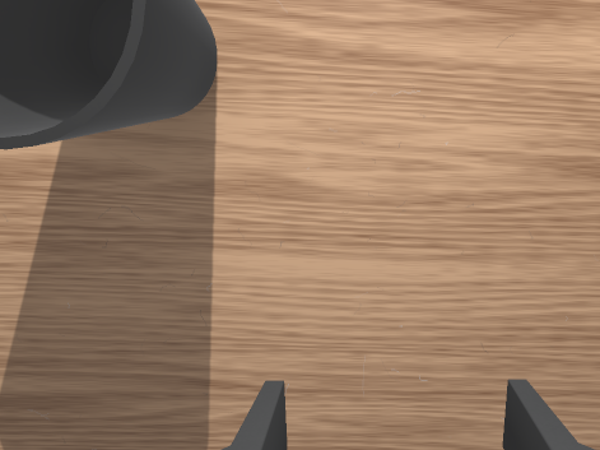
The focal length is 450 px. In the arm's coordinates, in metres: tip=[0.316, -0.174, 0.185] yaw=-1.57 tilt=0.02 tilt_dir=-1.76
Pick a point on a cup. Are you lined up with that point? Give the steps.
Cup: pixel (73, 42)
Going straight down, the gripper lands at: (378, 300)
Offset right in the picture ≈ -0.131 m
Offset up in the picture ≈ 0.122 m
Picture right, in the arm's axes = (cos(yaw), sin(yaw)) = (cos(-1.57), sin(-1.57)) = (0.001, -1.000)
Picture up, in the arm's axes = (-sin(yaw), cos(yaw)) = (1.000, 0.001)
Move = offset right · picture right + offset up · picture up = -0.131 · (0.001, -1.000) + 0.122 · (1.000, 0.001) = (0.122, 0.131) m
Goal = tip + move = (0.316, -0.174) + (0.122, 0.131) = (0.438, -0.043) m
Length of the move = √(0.122² + 0.131²) = 0.179 m
Lined up (within 0.02 m)? 0.179 ≥ 0.02, so no
